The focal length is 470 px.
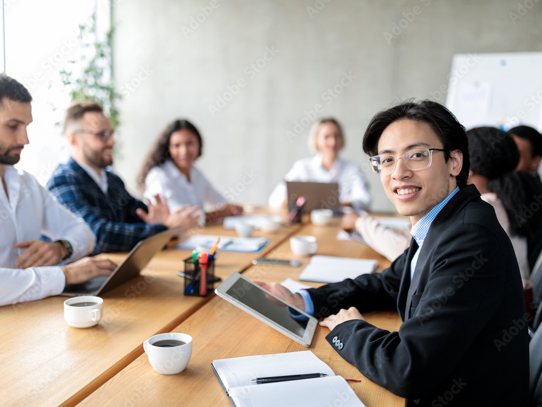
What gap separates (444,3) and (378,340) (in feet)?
14.4

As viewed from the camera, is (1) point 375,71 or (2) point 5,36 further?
(1) point 375,71

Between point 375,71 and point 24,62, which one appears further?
point 375,71

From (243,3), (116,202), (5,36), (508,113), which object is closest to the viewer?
(116,202)

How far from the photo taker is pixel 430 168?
1.17 metres

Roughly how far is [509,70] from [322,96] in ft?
5.83

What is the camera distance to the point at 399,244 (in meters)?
2.09

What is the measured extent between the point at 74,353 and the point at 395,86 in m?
4.32

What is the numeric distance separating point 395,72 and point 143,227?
3381mm

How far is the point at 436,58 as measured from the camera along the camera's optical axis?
4.62 metres

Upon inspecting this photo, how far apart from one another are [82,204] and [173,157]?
46.3 inches

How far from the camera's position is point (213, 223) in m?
3.10

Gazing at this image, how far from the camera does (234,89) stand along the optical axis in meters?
5.24

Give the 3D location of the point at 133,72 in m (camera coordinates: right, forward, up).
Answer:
(-1.61, 5.51, 1.52)

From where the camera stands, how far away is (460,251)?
3.35 feet

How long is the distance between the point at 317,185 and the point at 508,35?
107 inches

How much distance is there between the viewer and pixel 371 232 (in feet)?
7.40

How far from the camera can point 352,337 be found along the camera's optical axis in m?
1.13

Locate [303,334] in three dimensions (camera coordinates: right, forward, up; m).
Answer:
(0.09, 1.28, -0.36)

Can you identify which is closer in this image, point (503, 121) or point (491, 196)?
point (491, 196)

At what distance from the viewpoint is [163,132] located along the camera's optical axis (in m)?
3.41

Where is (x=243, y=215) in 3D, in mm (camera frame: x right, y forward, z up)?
(-192, 3300, -86)

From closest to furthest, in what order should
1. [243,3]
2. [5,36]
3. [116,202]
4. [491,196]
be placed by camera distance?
[491,196], [116,202], [5,36], [243,3]
